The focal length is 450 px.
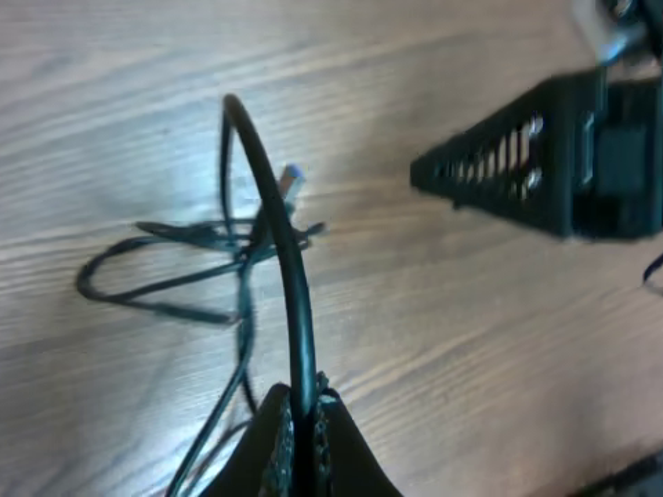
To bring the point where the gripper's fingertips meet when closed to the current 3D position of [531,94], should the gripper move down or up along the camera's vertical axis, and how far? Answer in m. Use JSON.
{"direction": "up", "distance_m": 0.097}

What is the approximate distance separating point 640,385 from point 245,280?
0.473 meters

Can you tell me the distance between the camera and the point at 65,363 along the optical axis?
306 millimetres

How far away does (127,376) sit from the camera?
1.056 ft

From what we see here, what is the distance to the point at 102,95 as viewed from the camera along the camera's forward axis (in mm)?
313

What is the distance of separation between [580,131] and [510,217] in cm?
4.1

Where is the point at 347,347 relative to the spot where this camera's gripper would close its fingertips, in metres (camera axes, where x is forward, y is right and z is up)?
(0.293, 0.019, -0.051)

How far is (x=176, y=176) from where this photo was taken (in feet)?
1.091

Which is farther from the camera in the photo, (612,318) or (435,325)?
(612,318)

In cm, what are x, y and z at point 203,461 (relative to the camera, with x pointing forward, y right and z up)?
(34.3, -10.0, -16.6)

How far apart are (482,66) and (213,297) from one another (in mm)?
332

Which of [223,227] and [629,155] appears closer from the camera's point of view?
[629,155]

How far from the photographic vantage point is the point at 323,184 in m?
0.378

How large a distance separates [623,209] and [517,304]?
0.957ft

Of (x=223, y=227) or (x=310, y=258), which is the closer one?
(x=223, y=227)

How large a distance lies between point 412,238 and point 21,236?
1.009 feet

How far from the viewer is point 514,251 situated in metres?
0.455

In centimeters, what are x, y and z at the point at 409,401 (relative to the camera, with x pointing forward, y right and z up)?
(41.2, 7.1, -13.9)

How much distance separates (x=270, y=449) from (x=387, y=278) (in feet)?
1.118

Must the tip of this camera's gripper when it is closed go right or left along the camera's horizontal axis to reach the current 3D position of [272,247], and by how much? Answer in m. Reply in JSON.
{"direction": "left", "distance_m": 0.042}

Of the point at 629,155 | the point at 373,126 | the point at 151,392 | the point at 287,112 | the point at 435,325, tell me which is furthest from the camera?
the point at 435,325

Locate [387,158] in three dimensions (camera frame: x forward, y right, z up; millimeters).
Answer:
(400, 49, 80)

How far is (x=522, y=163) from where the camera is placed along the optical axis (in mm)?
195

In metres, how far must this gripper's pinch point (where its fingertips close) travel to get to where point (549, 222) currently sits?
0.133

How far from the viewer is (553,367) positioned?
1.563 feet

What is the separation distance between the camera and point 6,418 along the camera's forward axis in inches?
11.51

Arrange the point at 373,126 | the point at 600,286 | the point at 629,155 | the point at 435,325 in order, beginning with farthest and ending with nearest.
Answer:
1. the point at 600,286
2. the point at 435,325
3. the point at 373,126
4. the point at 629,155
